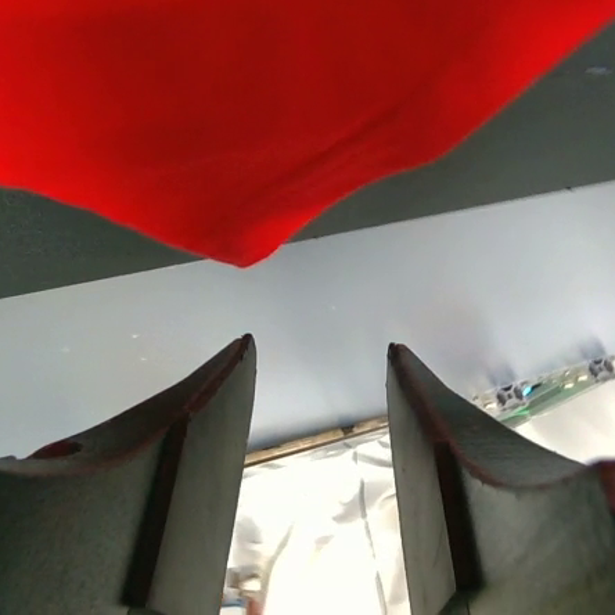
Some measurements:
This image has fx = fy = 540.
What's the lateral misalignment of the red cloth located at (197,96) relative to the jaws (centimeters)? Left: 2.0cm.
What forward advance puts the fingertips level with the red cloth (centimeters)? ~0.6cm.
